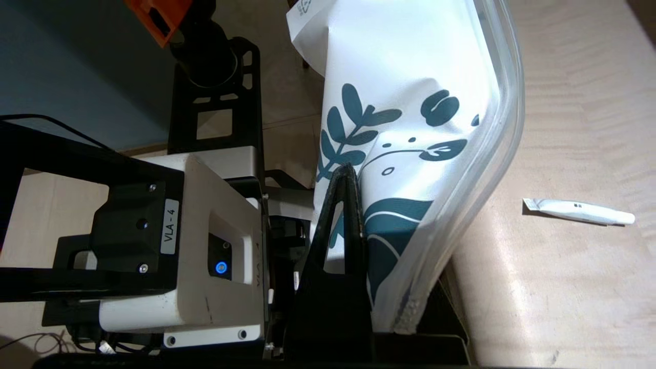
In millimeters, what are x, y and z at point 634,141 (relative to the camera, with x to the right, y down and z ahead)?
(255, -34, 275)

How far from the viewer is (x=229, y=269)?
18.67 inches

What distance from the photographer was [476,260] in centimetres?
26.6

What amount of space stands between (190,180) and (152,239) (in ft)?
0.190

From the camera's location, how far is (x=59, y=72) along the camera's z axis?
81.9 centimetres

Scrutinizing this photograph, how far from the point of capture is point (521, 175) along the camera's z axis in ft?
0.906

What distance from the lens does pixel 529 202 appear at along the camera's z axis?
0.867ft

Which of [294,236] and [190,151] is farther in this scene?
[294,236]

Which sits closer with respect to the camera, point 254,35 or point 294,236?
point 294,236

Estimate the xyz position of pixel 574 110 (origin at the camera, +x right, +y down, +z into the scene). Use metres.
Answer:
(0.217, -0.063, 0.290)

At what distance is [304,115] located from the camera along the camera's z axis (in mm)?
1170

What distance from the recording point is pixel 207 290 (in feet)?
0.925

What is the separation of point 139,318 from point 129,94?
906mm

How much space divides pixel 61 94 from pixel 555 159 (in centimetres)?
111.3

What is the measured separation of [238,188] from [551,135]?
400mm

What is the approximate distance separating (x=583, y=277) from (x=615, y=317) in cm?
3.1

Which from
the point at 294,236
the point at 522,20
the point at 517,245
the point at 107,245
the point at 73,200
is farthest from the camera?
the point at 73,200

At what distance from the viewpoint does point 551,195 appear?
0.268 metres

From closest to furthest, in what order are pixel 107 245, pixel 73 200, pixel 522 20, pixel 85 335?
pixel 107 245 < pixel 522 20 < pixel 85 335 < pixel 73 200

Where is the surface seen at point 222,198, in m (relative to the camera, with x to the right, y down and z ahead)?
(-0.111, 0.016, 0.347)

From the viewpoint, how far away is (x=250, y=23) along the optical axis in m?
1.363

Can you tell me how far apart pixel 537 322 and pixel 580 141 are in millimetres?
156

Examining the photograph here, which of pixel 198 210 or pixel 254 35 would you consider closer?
pixel 198 210
